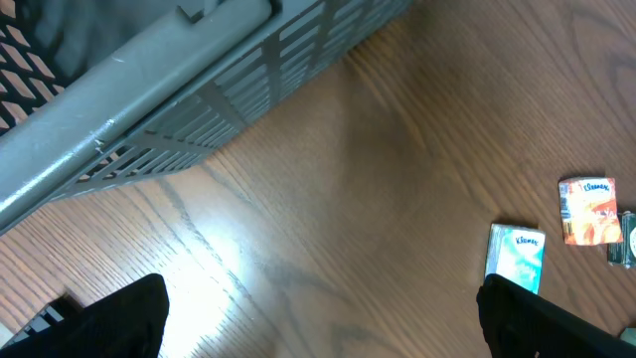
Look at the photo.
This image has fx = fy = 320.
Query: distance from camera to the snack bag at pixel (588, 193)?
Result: Approximately 13.9 inches.
